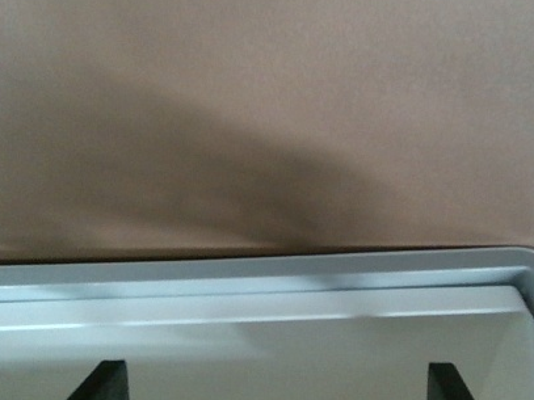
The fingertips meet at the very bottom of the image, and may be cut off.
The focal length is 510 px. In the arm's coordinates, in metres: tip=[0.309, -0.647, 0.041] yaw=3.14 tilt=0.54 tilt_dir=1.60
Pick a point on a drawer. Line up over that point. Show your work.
Drawer: at (280, 311)
Going straight down, the gripper lands at: (279, 326)
Offset right in the picture ≈ 0.001 m
Offset up in the picture ≈ 0.006 m
Picture right, in the arm's axes = (cos(yaw), sin(yaw)) = (cos(3.14), sin(3.14)) = (-1.000, 0.002)
Picture up, in the arm's axes = (-sin(yaw), cos(yaw)) = (-0.002, -1.000)
Move = offset right × picture right + offset up × picture up = 0.001 × (-1.000, 0.002) + 0.006 × (-0.002, -1.000) = (-0.001, -0.006) m
Goal = tip + move = (0.309, -0.647) + (-0.001, -0.006) = (0.308, -0.653) m
Length of the move = √((-0.001)² + (-0.006)²) = 0.006 m
Lined up already (within 0.02 m)? 0.006 < 0.02, so yes
